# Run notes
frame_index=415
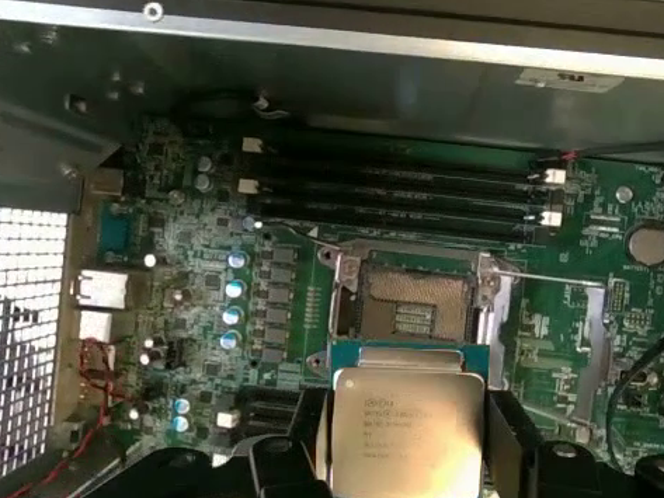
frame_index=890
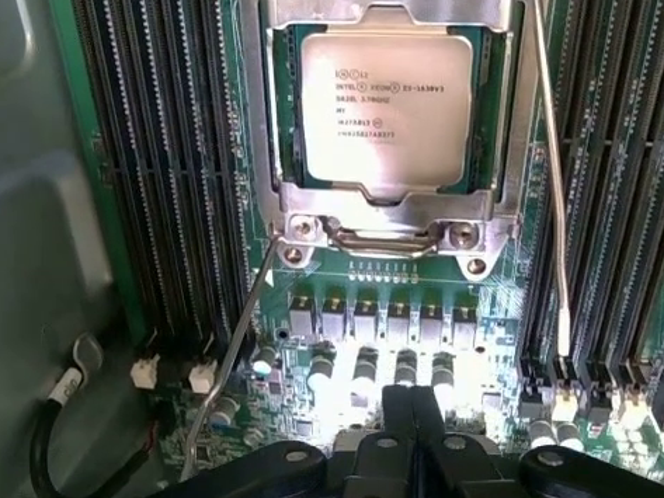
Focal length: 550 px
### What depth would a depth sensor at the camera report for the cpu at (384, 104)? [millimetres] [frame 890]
141

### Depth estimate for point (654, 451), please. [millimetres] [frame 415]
271

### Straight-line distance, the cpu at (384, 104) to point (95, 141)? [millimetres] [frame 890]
88

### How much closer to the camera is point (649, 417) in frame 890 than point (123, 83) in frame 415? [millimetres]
49

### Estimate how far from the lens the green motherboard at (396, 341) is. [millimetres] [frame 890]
176

